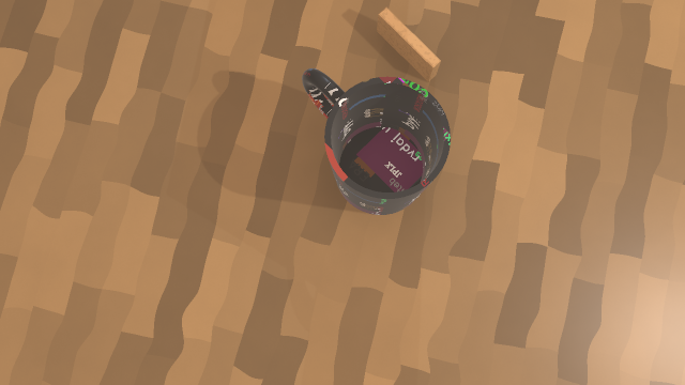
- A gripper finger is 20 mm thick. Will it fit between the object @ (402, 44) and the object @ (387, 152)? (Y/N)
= Y
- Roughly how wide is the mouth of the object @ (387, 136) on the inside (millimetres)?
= 65
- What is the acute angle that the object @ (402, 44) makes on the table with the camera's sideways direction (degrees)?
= 47
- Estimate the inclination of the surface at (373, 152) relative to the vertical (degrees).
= 90
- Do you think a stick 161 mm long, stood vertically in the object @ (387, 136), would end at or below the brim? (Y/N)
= N
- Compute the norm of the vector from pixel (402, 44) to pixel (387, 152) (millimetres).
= 76
